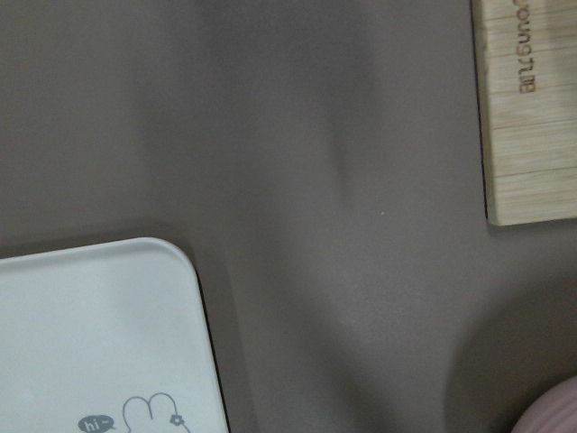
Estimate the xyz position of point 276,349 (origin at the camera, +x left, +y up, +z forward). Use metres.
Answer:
(0.010, -0.099, 0.307)

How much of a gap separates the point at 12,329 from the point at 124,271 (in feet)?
0.327

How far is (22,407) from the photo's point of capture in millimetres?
318

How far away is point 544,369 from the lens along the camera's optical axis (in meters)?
0.304

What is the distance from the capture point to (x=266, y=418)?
1.037 feet

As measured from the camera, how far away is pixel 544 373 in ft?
0.998

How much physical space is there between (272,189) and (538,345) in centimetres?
22.3

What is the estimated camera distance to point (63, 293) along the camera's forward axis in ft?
0.994

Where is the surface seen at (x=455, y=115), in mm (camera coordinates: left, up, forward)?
(-110, 66, 277)

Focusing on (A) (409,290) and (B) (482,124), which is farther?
(A) (409,290)

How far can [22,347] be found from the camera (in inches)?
12.25

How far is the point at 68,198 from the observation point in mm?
295

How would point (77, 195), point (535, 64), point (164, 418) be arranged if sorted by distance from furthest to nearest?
point (164, 418) → point (77, 195) → point (535, 64)

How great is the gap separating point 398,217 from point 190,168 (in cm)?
14.7

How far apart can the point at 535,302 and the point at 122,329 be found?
29.9 cm

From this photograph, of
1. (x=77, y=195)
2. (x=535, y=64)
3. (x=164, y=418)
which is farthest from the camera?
(x=164, y=418)

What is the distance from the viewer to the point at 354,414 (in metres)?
0.313

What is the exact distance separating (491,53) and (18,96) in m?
0.313

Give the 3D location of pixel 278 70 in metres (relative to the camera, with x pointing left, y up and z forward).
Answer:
(0.008, 0.095, 0.276)

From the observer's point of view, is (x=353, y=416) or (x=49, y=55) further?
(x=353, y=416)

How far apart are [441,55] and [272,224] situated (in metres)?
0.157

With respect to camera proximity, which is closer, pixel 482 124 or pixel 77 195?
pixel 482 124

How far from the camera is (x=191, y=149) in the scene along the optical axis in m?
0.286
